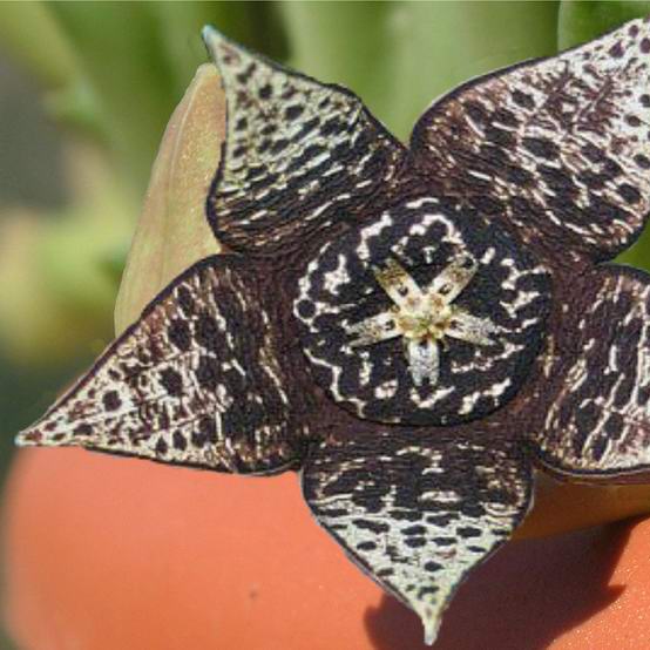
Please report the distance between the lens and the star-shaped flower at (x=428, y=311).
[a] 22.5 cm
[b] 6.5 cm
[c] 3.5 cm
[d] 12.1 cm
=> [d]
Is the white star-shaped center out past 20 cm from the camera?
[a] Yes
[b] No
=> [b]
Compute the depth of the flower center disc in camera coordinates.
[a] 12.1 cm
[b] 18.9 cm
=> [a]
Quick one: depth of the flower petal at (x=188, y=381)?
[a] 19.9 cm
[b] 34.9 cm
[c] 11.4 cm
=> [c]
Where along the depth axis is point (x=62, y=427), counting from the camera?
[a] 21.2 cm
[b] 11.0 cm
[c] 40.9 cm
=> [b]
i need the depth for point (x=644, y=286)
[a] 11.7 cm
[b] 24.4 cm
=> [a]
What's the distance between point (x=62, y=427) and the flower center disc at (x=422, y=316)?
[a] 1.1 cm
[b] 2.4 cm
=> [b]
